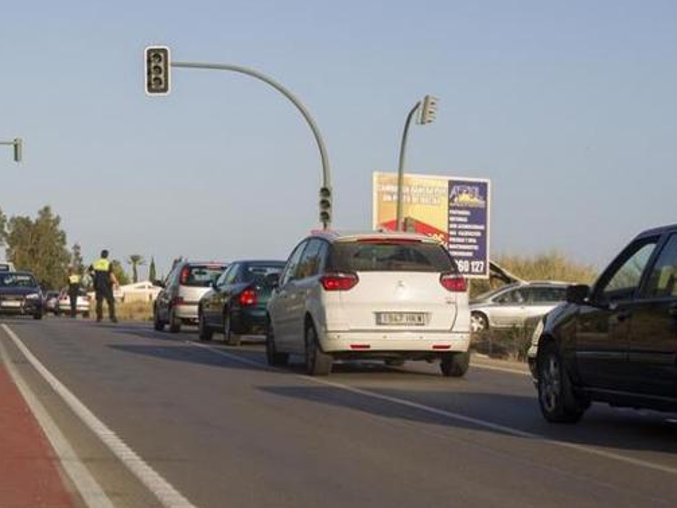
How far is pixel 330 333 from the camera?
1737cm

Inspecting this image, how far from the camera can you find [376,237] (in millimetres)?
17837

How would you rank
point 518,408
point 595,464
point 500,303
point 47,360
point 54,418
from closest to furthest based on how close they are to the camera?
point 595,464 → point 54,418 → point 518,408 → point 47,360 → point 500,303

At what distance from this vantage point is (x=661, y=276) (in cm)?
1127

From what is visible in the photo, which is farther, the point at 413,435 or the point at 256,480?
the point at 413,435

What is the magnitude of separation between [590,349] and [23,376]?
7.15m

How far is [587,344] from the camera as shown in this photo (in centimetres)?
1229

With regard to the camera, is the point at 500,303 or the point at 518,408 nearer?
the point at 518,408

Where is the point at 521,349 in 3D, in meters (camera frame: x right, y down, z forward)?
(3.42, 1.79, 26.99)

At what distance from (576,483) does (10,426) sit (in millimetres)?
4629

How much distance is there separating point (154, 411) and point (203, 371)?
558cm

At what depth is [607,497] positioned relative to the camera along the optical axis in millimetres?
8647

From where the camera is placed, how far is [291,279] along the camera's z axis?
64.0 feet

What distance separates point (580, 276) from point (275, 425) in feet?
122

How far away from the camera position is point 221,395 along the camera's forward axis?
15.0 m

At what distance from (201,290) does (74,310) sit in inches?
745

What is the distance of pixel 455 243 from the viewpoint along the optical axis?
4535cm

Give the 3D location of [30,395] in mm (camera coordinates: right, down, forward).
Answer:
(-3059, 1406, 14008)

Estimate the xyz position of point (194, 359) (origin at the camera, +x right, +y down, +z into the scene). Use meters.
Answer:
(-2.14, 1.56, 21.12)

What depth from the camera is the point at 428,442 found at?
36.7ft

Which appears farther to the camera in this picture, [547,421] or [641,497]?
[547,421]

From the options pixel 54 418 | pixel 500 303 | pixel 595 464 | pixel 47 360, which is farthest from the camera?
pixel 500 303

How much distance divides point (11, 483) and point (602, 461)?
4.27m
